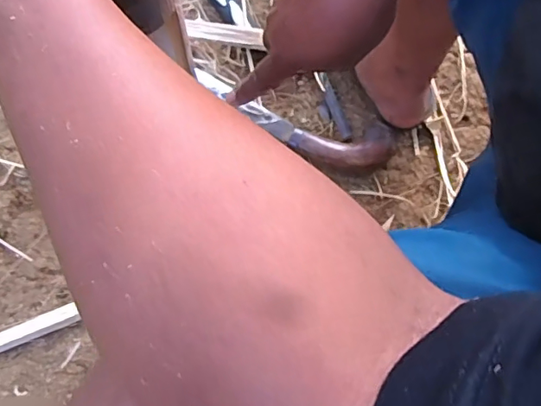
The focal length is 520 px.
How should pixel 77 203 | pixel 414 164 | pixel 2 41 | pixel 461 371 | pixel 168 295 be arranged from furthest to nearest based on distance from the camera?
pixel 414 164 > pixel 2 41 > pixel 77 203 > pixel 168 295 > pixel 461 371

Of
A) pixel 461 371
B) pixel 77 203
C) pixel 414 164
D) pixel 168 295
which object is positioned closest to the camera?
pixel 461 371

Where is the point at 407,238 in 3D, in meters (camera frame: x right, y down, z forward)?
(0.071, 0.018, 0.275)

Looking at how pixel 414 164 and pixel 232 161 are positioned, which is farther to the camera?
pixel 414 164

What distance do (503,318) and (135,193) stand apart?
0.324 feet

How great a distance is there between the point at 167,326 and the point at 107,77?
0.09 meters

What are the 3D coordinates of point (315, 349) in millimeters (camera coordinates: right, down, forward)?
(10, 32, 118)

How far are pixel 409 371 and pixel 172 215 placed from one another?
2.71 inches

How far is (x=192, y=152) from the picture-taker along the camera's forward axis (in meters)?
0.15

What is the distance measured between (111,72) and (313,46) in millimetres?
218

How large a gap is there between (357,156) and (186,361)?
58.6cm

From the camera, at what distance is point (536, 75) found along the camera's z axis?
0.780 ft

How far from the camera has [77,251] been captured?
15.3 centimetres

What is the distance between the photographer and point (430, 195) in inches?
27.16

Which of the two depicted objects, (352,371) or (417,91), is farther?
(417,91)

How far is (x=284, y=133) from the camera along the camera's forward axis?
2.330 feet

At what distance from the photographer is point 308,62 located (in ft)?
1.24

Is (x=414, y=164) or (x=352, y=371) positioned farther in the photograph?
(x=414, y=164)

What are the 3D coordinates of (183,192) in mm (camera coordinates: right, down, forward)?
(-24, -3, 141)

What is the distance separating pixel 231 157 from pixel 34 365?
1.957 feet

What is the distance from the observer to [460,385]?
0.349 ft

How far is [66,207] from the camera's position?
160 millimetres

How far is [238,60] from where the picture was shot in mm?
752
